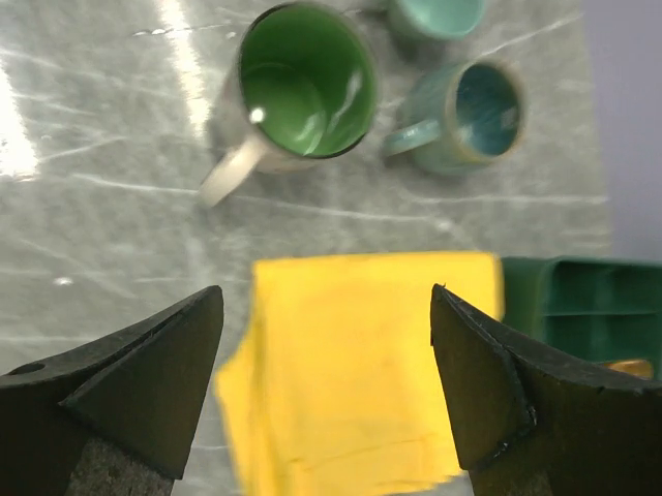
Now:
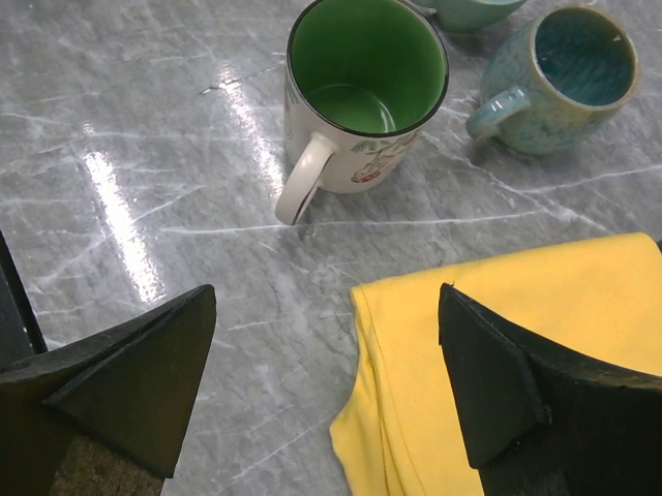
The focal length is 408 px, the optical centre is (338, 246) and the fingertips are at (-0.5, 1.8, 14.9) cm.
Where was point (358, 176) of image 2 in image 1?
[280, 169]
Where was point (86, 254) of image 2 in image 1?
out of view
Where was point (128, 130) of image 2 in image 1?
[43, 56]
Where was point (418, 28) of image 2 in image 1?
[362, 57]
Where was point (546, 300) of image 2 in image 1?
[409, 295]
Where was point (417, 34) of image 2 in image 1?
[360, 62]
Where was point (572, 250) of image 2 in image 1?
[436, 258]
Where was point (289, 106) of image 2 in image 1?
[228, 99]
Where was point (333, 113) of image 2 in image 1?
[268, 92]
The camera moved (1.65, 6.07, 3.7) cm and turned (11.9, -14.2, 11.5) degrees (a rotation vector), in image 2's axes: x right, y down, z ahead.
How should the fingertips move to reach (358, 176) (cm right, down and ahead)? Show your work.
Match in image 1: (280, 169)
Lens distortion: small
Without the rotation = (280, 169) rotated by (-11.9, 14.2, -11.5) degrees = (376, 257)
Parallax in y = 257 − 176 = 81 px
Pixels from centre = 257 − 246 = 11 px
Depth = (focal length × move down − pixels from centre × move ahead) / parallax = (408 × 6.07 − 11 × 3.7) / 81 = (2476.56 − 40.7) / 81 = 2435.86 / 81 = 30.1 cm
Right of the camera = (x − centre x) × depth / focal length = (358 − 338) × 30.1 / 408 = 1.5 cm
Down from the camera = (y − centre y) × depth / focal length = (176 − 246) × 30.1 / 408 = -5.2 cm
Offset = (right, down, depth) − fingertips = (1.5, -5.2, 30.1) − (-0.5, 1.8, 14.9) = (2.0, -7.0, 15.2) cm
Between the fingers? no
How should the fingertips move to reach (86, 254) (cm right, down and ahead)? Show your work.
Match in image 1: out of view, so can't triangulate
Estimated depth ≈ 30.5 cm
Right of the camera ≈ -19.1 cm
Down from the camera ≈ 0.7 cm
Offset = (right, down, depth) − fingertips = (-19.1, 0.7, 30.5) − (-0.5, 1.8, 14.9) = (-18.6, -1.1, 15.6) cm
Between the fingers? no
